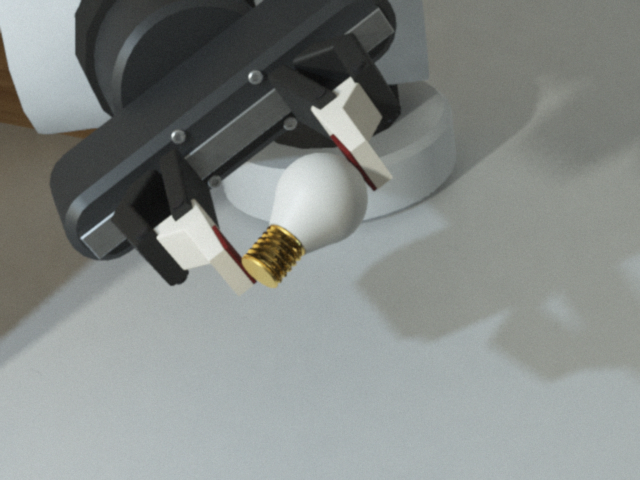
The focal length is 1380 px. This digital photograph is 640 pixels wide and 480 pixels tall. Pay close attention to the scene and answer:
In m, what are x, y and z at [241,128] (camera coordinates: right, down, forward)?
(-0.027, -0.039, 0.482)

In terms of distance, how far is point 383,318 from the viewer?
2.114 feet

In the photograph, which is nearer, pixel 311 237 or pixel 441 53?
pixel 311 237

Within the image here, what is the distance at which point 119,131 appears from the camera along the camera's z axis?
0.51 meters

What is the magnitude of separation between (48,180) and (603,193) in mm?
328

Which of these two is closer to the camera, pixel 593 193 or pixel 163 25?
pixel 163 25

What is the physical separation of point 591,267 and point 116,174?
268 mm

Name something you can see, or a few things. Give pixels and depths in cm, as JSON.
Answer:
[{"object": "bulb", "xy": [308, 214], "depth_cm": 40.4}]

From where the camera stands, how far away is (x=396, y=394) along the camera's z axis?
0.59 m

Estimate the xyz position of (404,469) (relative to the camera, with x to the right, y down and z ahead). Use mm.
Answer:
(34, 91, 549)

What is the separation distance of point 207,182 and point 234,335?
17.0 centimetres

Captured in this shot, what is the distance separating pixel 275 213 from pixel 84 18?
0.645ft

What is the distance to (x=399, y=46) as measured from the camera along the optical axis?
0.69 metres

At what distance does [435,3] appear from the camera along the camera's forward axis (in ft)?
3.23

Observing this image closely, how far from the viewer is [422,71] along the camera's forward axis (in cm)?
70.9

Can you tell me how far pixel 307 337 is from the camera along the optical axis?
63.9 centimetres

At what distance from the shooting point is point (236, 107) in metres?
0.48

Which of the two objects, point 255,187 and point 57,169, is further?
point 255,187
